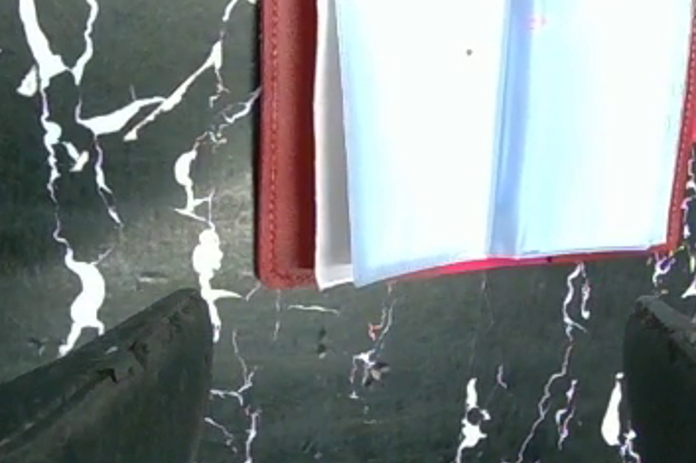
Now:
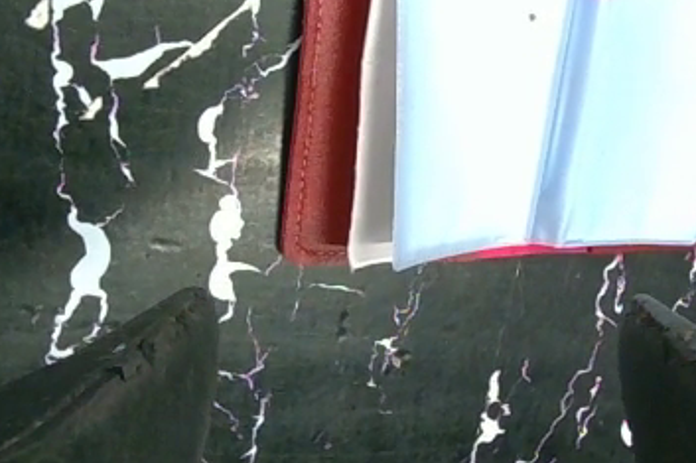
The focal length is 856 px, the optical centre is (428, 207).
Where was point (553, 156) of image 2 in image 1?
[503, 176]
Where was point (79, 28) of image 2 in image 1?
[64, 93]
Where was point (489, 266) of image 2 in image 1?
[456, 281]
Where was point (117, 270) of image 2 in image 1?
[111, 303]
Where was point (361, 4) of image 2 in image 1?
[309, 53]
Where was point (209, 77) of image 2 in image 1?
[182, 127]
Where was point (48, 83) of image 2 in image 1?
[40, 142]
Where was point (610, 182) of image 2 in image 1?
[560, 195]
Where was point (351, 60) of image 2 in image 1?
[305, 102]
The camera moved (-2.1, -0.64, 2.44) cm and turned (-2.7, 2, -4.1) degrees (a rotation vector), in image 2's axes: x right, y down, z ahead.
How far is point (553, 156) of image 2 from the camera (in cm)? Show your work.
Match in image 1: (503, 176)
Lens distortion: small
With the camera's turn undone = (503, 176) rotated by (2.7, -2, 4.1) degrees = (477, 140)
Disparity in x = 477 - 553 = -76 px
Pixels from centre = 477 - 428 = 49 px
Depth = (focal length * move right - pixels from centre * move ahead) / disparity = (856 * (-2.1) - 49 * 2.44) / (-76) = (-1797.6 - 119.56) / (-76) = -1917.16 / (-76) = 25.2 cm
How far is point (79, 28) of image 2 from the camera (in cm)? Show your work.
Match in image 1: (64, 93)
Lens distortion: small
With the camera's turn undone = (64, 93) rotated by (2.7, -2, 4.1) degrees = (36, 22)
Disparity in x = 36 - 79 = -43 px
Pixels from centre = 36 - 428 = -392 px
Depth = (focal length * move right - pixels from centre * move ahead) / disparity = (856 * (-2.1) - (-392) * 2.44) / (-43) = (-1797.6 - (-956.48)) / (-43) = -841.12 / (-43) = 19.6 cm
